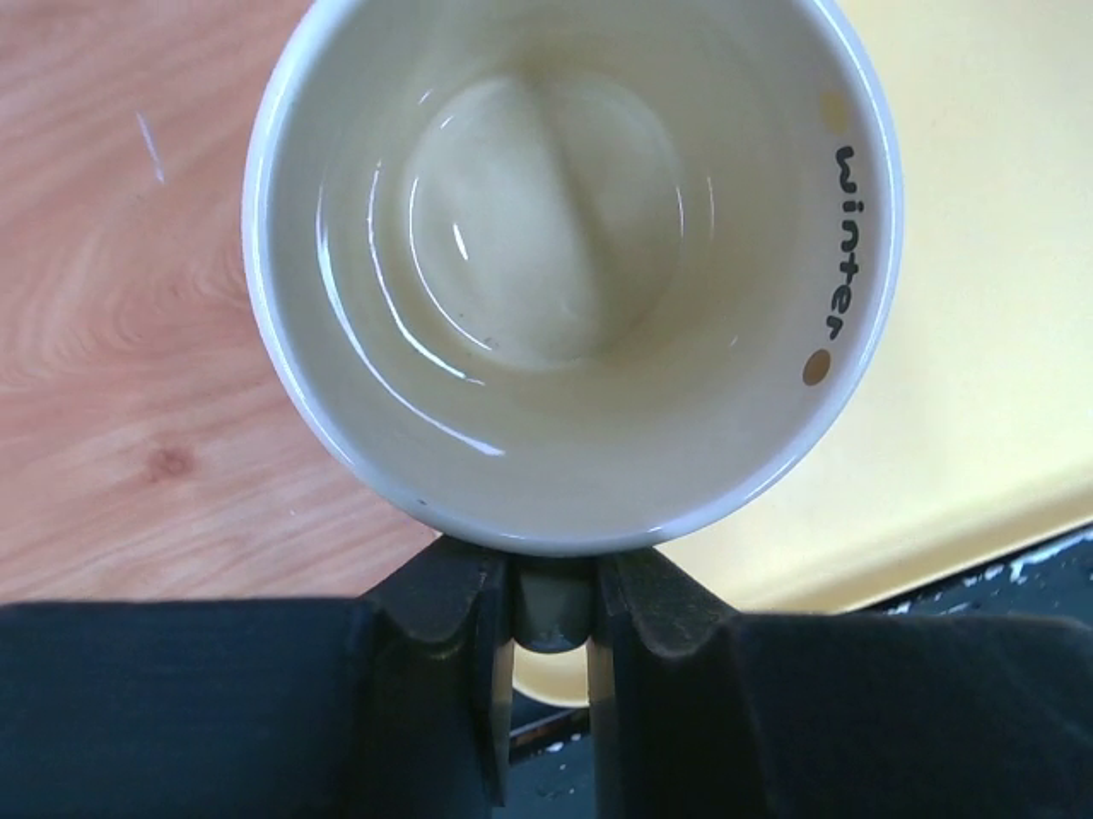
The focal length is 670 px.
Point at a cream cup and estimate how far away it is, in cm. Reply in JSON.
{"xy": [572, 256], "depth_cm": 15.7}
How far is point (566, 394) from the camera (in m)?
0.14
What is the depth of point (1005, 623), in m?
0.03
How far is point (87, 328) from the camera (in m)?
0.22
